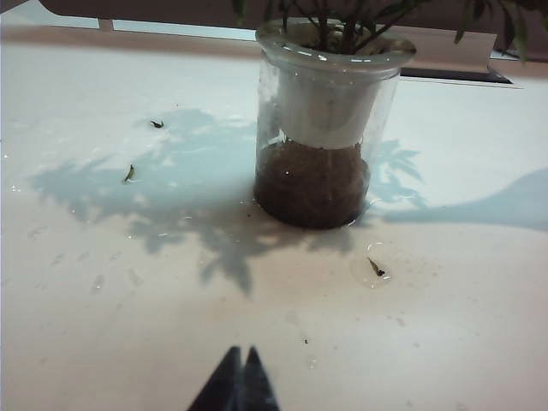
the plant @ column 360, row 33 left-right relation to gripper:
right
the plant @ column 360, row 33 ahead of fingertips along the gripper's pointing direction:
23.8 centimeters
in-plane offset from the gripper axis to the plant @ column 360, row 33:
6.4 centimeters right, 5.2 centimeters up
